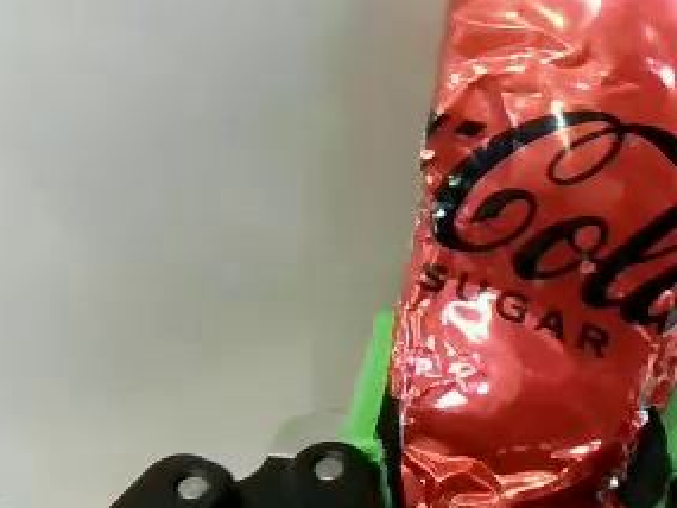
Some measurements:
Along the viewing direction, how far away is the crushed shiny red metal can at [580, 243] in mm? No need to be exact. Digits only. 109
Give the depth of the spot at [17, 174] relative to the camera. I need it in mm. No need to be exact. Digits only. 141
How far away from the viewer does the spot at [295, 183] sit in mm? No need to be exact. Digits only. 143
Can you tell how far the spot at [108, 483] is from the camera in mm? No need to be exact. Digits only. 160
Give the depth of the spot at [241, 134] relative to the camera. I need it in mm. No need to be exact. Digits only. 140
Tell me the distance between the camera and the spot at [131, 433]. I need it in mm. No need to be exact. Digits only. 157
